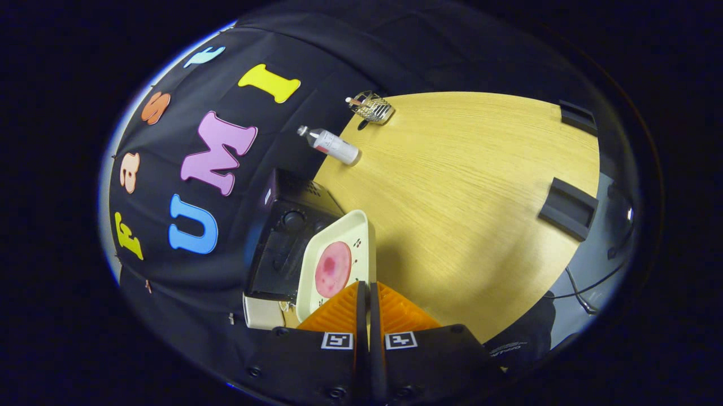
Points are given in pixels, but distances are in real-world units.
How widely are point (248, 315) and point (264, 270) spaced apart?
0.357 metres

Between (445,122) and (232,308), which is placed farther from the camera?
(232,308)

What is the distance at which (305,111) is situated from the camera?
0.684 metres

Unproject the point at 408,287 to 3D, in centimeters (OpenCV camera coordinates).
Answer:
(6.7, 14.8, 27.8)

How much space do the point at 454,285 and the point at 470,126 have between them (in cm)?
31.6

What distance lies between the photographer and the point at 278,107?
2.019 ft

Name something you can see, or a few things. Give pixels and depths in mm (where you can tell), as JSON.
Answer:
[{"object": "tray", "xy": [361, 225]}, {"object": "toaster oven", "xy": [282, 248], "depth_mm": 350}]

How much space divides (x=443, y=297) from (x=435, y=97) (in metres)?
0.499

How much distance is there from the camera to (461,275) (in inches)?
8.75

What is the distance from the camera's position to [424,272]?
0.878 feet

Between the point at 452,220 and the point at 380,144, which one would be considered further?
the point at 380,144

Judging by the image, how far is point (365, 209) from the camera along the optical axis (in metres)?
0.436

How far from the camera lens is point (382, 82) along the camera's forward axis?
75.7 cm

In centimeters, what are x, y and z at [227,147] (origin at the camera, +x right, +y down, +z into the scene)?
(-59.3, -30.7, 57.6)

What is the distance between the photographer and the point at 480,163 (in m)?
0.249

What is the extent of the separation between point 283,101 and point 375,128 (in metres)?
0.475

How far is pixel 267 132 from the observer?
642mm

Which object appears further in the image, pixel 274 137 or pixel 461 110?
pixel 274 137
